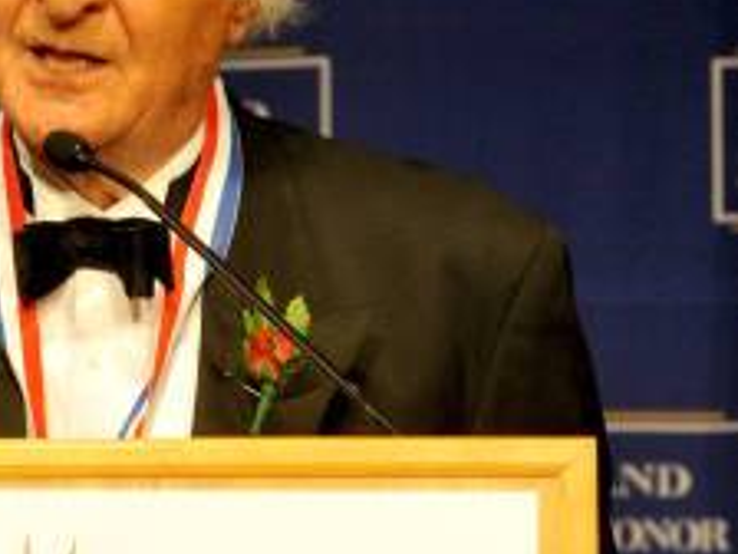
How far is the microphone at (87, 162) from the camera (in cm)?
777.8
